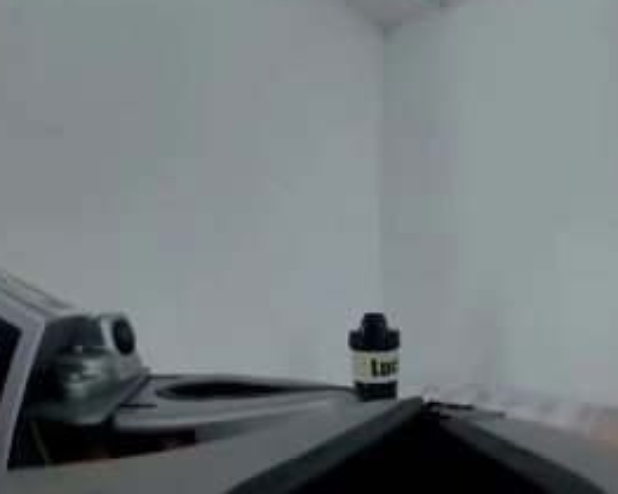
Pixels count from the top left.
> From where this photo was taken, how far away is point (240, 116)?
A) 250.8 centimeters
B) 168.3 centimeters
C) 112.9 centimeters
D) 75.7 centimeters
D) 75.7 centimeters
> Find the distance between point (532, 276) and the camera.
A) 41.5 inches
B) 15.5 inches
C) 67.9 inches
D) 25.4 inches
D) 25.4 inches
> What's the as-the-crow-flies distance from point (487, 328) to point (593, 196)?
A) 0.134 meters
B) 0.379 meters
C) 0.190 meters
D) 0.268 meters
B) 0.379 meters
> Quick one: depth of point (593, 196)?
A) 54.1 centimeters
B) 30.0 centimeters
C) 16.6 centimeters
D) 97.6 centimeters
A) 54.1 centimeters
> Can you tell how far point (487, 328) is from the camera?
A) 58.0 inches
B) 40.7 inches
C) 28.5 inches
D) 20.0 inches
C) 28.5 inches
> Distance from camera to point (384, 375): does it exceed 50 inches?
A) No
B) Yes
A) No
